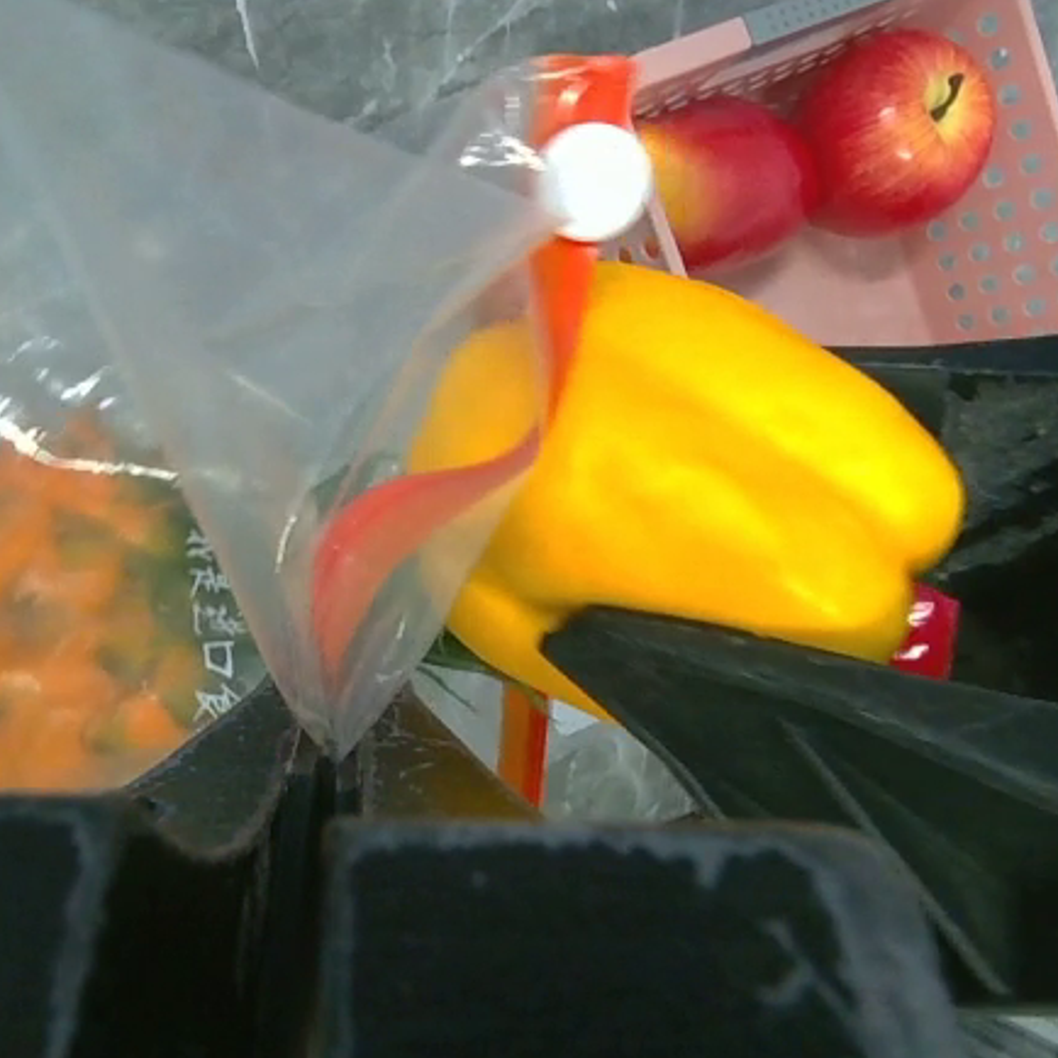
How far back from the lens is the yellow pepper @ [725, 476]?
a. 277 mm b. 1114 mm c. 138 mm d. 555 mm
c
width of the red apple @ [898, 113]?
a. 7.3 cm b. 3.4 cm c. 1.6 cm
a
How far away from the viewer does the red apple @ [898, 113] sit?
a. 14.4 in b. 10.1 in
a
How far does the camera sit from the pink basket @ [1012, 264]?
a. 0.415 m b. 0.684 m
a
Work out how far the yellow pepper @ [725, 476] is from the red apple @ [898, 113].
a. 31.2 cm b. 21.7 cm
a
